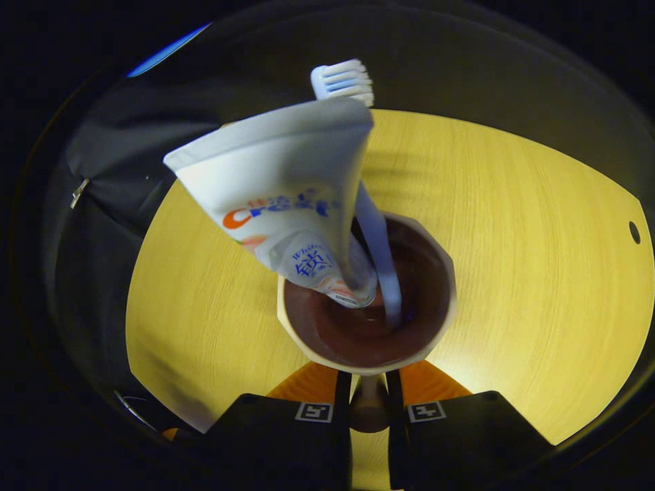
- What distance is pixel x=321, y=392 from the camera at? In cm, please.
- around 7.8cm
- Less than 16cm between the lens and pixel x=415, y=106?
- no
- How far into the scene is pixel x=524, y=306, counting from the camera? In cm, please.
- around 14.9cm
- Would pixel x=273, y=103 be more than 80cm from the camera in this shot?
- no
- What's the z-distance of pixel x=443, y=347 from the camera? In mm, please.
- around 164mm
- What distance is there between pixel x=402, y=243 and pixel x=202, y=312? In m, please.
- around 0.266m
